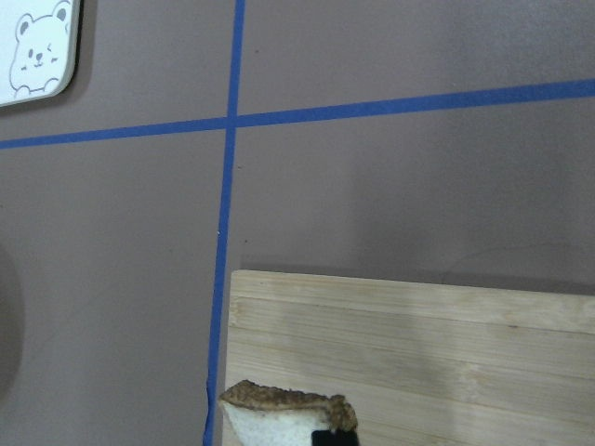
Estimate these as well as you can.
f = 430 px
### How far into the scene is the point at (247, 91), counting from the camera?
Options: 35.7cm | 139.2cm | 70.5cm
35.7cm

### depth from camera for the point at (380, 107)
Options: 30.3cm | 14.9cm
30.3cm

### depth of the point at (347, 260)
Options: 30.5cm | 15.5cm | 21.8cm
30.5cm

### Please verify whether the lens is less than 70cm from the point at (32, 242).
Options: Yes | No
Yes

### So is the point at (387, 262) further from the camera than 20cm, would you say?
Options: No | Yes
Yes

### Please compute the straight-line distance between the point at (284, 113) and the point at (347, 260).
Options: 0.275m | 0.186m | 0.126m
0.126m

